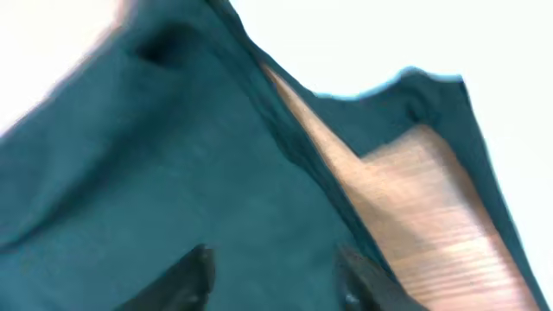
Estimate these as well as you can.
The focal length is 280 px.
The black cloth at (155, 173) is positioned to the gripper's left.
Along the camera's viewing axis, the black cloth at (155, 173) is 19.7 centimeters out.
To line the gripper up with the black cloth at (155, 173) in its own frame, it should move 8.4 centimeters to the left and 2.3 centimeters down.
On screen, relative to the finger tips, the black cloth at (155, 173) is higher.
